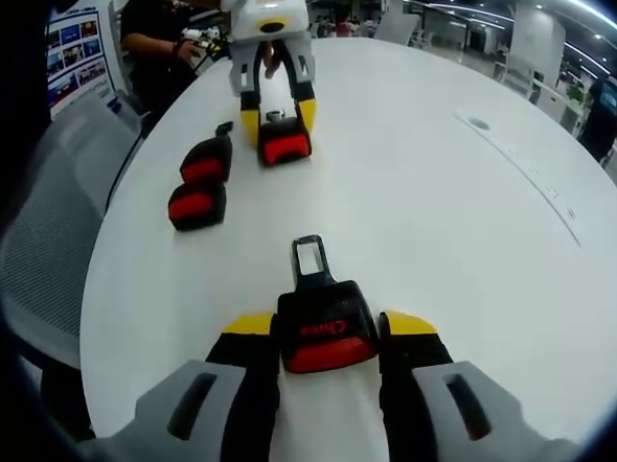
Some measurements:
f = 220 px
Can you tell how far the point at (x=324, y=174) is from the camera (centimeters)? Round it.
About 21 cm.
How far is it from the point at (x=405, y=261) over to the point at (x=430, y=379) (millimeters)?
Close to 101 mm.
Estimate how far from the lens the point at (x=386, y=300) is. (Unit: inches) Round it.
About 5 in from the camera.
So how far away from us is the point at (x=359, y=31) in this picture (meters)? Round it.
The depth is 2.65 m.
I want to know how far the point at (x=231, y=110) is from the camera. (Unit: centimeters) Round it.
Approximately 35 cm.
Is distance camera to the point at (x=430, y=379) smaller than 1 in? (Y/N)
N
